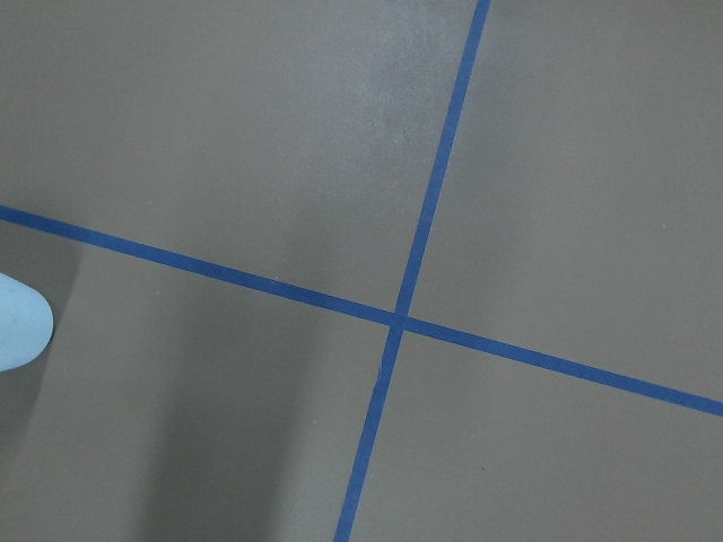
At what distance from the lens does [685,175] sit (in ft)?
1.360

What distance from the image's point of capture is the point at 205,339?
0.372 meters

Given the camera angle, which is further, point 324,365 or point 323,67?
point 323,67

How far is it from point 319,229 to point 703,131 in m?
0.321

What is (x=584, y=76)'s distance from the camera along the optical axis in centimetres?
41.9

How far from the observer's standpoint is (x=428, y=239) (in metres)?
0.393

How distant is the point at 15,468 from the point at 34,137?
0.234 m

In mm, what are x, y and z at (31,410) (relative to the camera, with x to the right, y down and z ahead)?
(-228, 97, 357)

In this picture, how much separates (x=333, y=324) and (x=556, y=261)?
0.578ft

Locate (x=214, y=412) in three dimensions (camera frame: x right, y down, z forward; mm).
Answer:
(-104, 101, 366)

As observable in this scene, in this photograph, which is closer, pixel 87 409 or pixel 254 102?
pixel 87 409

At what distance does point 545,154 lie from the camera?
0.408 m

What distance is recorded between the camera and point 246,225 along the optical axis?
385mm

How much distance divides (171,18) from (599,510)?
48.8 cm

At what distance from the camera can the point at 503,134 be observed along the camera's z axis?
0.408 meters

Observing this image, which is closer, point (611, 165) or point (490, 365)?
point (490, 365)

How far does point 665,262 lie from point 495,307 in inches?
5.56

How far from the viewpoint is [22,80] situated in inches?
15.22

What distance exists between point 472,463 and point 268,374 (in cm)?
16.0

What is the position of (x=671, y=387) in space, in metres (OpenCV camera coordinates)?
(0.233, 0.089, 0.391)

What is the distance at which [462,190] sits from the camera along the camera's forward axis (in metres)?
0.400
